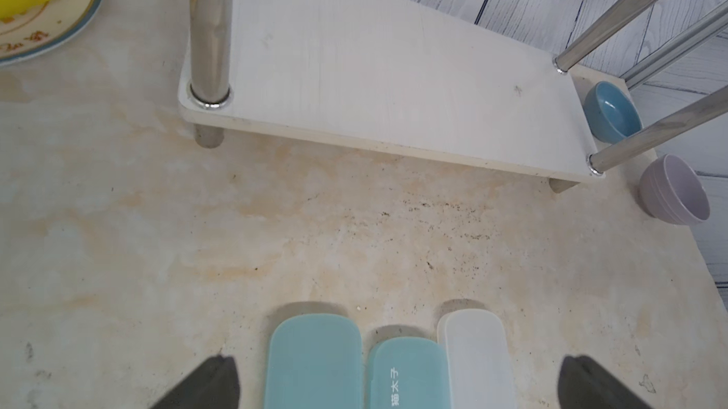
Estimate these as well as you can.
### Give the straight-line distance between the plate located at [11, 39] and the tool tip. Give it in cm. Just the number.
36.6

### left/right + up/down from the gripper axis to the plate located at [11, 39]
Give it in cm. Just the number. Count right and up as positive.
[-28.9, 5.1]

